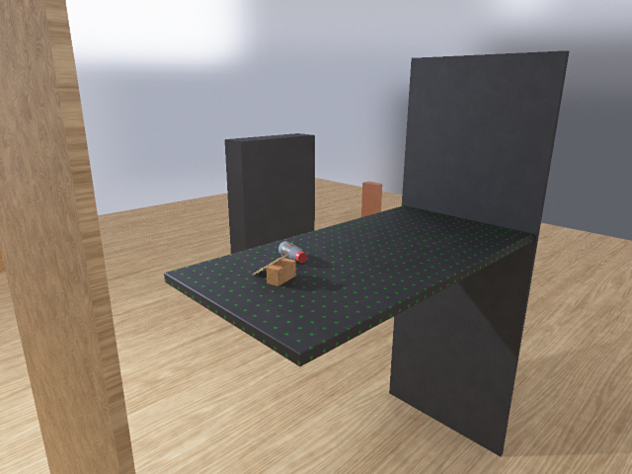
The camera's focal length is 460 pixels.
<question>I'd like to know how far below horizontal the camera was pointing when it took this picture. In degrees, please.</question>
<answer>about 18°</answer>
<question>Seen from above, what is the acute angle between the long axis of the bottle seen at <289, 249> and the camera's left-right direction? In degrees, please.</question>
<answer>about 55°</answer>
